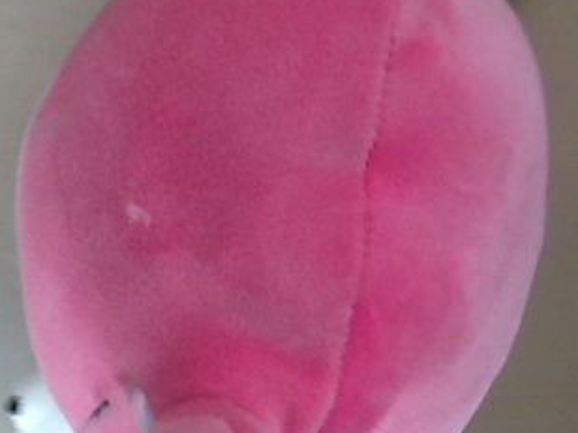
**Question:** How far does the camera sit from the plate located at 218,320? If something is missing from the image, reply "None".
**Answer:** None

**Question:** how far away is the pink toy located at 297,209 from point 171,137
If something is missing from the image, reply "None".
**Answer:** Looks like 3.0 centimetres.

